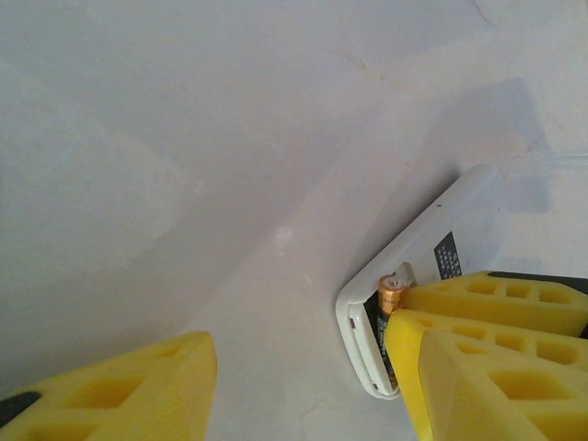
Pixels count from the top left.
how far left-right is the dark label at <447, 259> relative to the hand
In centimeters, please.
From here, 6.1 cm to the right.
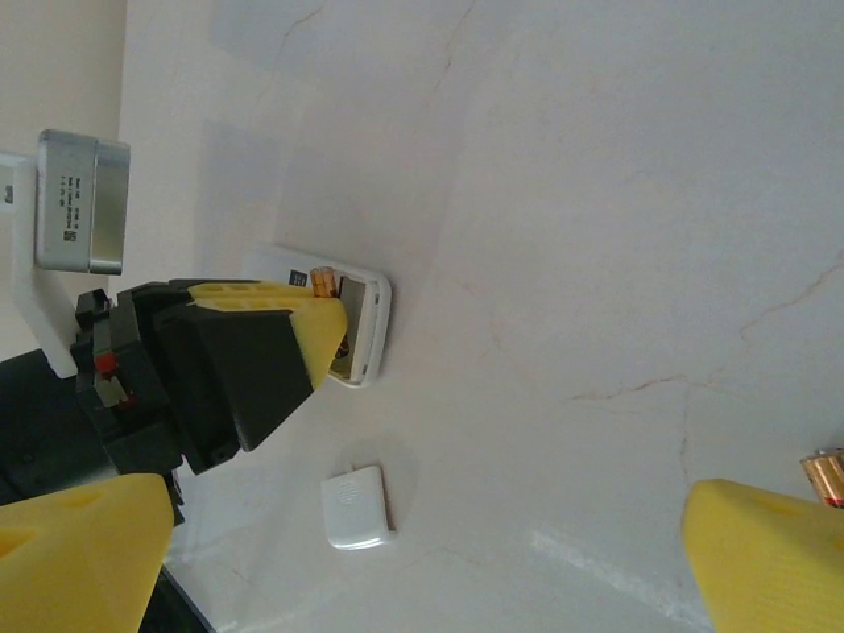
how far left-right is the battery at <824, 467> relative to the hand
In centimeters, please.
From here, 9.1 cm to the right.
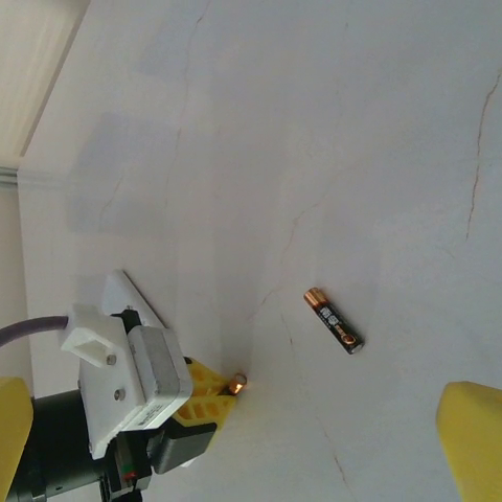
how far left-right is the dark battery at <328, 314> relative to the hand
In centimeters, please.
From here, 5.4 cm to the right.
